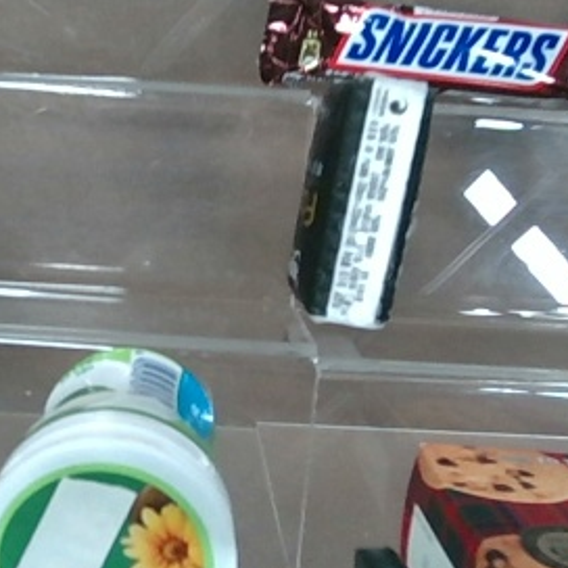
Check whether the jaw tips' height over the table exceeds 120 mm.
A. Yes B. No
A
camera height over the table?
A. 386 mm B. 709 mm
A
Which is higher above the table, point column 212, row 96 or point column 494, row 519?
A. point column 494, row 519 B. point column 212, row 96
A
